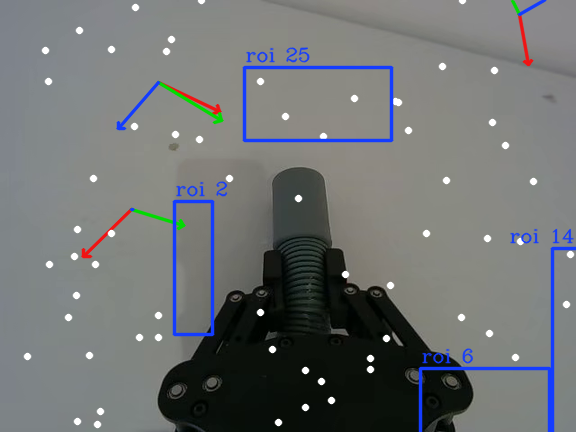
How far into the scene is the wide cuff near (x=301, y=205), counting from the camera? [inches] 7.0
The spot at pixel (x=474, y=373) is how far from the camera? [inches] 7.4
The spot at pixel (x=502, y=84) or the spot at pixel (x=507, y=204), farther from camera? spot at pixel (x=502, y=84)
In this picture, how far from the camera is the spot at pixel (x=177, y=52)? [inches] 9.9
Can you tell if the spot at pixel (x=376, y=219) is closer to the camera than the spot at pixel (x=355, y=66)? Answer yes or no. yes
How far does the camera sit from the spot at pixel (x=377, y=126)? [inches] 9.9
